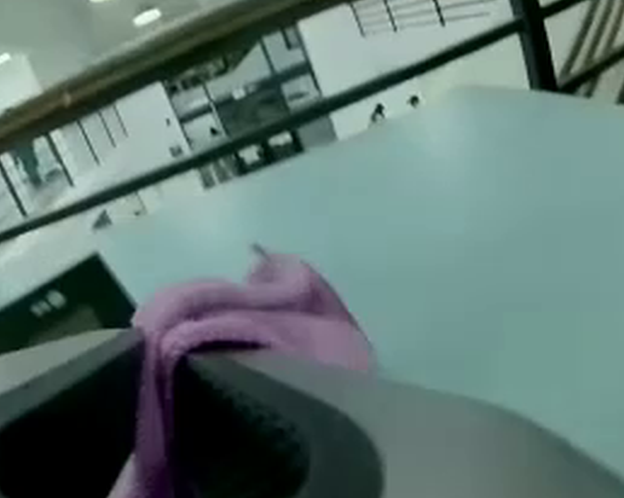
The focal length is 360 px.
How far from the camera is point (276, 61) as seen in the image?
656.3 cm

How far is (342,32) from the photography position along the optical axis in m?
6.026

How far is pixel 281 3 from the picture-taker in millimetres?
564

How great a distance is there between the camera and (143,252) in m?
0.488

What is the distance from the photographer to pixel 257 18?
0.565 meters

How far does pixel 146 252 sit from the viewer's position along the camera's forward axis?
0.487 m
